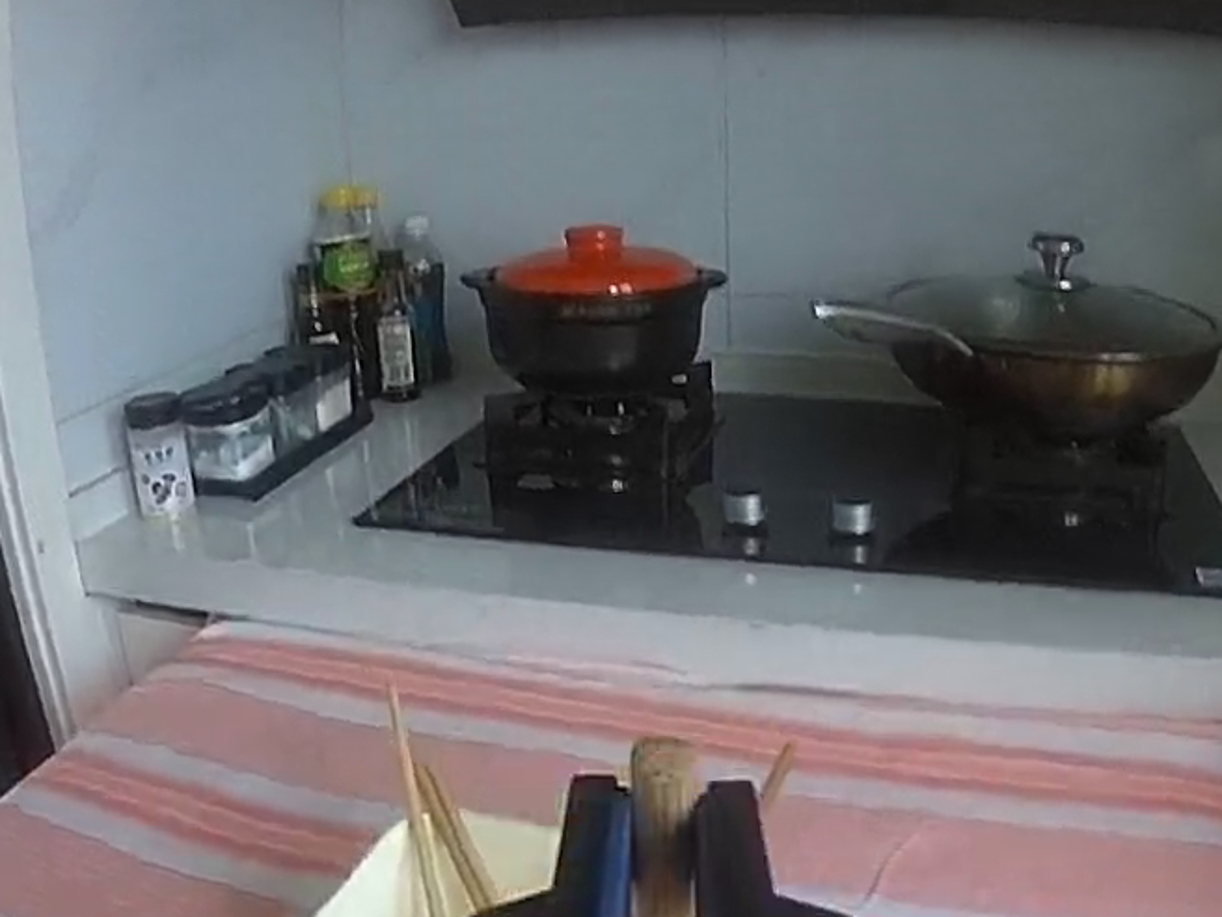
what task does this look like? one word Cooking
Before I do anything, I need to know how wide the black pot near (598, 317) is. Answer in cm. 20.4 centimeters
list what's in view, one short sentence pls A pot, a wok, a black stovetop, bottles, seasoning jars, a striped cloth and some thin wooden sticks are in view.
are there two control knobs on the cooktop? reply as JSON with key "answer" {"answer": "yes"}
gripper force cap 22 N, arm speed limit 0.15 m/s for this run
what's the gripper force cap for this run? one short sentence The gripper force cap is 22 N.
